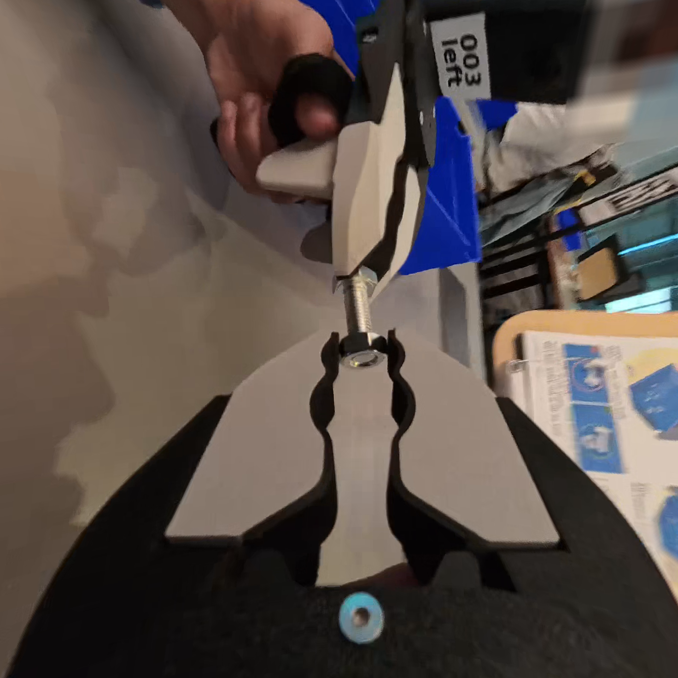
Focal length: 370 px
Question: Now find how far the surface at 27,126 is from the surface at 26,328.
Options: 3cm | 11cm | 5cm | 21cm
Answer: 11cm

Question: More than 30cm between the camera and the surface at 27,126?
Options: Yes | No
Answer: No

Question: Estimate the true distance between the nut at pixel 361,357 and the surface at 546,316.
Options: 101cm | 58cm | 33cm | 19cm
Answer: 33cm

